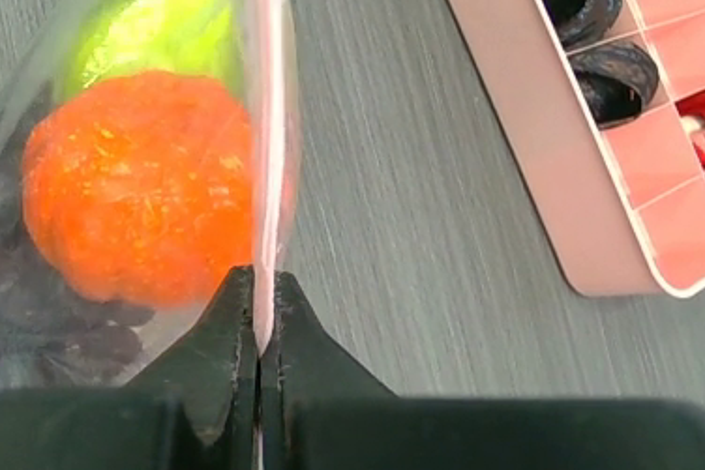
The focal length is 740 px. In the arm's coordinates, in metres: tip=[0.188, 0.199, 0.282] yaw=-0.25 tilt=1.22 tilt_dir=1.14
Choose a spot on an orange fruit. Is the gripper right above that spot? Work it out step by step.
Orange fruit: pixel (137, 175)
Going straight down, the gripper lands at: (41, 373)
Gap right in the image ~ -0.013 m, ignoring height (the point only appears right of the landing spot because of the viewpoint)
Gap up in the image ~ 0.039 m
Image right, in the arm's axes = (cos(yaw), sin(yaw)) = (cos(-0.25), sin(-0.25)) = (0.969, -0.247)
Image up, in the arm's axes = (-sin(yaw), cos(yaw)) = (0.247, 0.969)
Move = gap right * image right + gap up * image up = -0.013 * (0.969, -0.247) + 0.039 * (0.247, 0.969) = (-0.003, 0.041) m
Target = tip + move = (0.188, 0.199) + (-0.003, 0.041) = (0.185, 0.240) m
Distance to move = sqrt((-0.003)**2 + 0.041**2) = 0.041 m
Lined up (within 0.02 m)? 0.041 >= 0.02, so no
